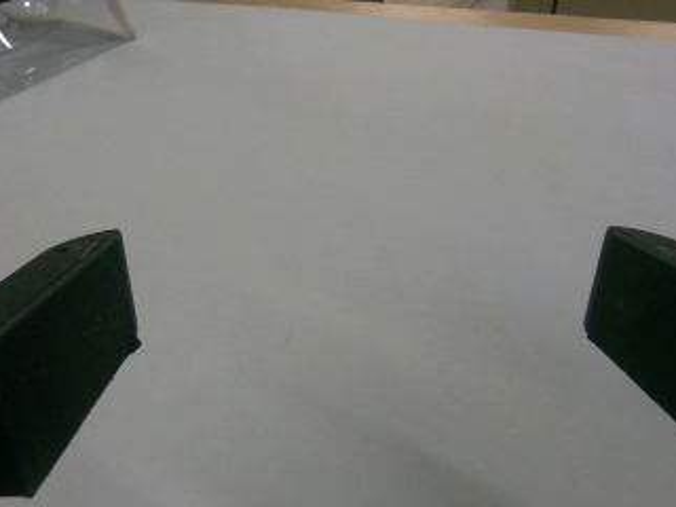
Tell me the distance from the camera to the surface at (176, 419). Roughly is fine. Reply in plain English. The surface at (176, 419) sits about 0.15 metres away.
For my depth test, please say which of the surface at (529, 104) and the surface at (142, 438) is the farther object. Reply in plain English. It would be the surface at (529, 104).
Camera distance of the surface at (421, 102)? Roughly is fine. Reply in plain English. Looks like 0.29 metres.
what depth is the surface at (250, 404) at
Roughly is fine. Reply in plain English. It's roughly 0.15 metres from the lens.
